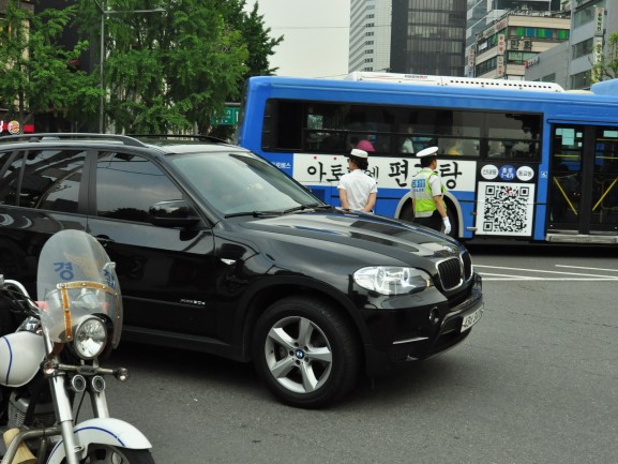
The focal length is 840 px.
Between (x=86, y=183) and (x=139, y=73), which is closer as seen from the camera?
(x=86, y=183)

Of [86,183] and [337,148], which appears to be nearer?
[86,183]

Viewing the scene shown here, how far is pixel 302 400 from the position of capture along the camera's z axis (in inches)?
198

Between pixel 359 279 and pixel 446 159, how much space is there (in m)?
9.75

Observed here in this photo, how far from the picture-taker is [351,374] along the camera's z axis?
491 cm

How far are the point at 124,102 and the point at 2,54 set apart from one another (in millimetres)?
5359

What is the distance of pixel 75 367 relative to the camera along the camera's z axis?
9.72ft

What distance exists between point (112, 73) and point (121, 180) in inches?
1166

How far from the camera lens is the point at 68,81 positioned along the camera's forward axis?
32.7m

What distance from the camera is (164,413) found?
16.3 feet

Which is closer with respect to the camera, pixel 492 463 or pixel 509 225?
pixel 492 463

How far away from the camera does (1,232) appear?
614 cm

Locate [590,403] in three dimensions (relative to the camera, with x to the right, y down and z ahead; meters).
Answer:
(1.77, 1.07, 5.27)

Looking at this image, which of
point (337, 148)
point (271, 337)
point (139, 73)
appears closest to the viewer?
point (271, 337)

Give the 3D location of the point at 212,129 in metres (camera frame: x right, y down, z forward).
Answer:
(-4.92, -5.25, 42.98)

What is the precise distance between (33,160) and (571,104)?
1054 cm

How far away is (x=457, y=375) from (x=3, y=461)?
11.5 ft

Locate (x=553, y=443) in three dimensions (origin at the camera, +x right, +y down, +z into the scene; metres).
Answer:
(1.31, 1.13, 4.51)

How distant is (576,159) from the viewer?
14.4 meters

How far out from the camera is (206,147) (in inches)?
248

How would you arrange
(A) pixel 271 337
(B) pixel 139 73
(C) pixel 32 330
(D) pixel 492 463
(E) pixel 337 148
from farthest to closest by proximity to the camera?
1. (B) pixel 139 73
2. (E) pixel 337 148
3. (A) pixel 271 337
4. (D) pixel 492 463
5. (C) pixel 32 330

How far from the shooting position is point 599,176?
14.4m

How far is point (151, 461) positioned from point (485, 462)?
1948 mm
